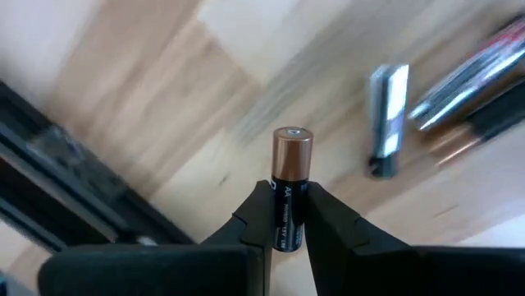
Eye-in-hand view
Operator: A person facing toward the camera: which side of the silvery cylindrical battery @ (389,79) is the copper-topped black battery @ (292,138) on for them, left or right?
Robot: right
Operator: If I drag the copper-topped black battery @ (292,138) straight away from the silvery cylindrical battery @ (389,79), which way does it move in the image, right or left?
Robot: left
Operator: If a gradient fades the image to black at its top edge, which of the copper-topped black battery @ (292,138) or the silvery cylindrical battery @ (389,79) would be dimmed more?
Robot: the silvery cylindrical battery
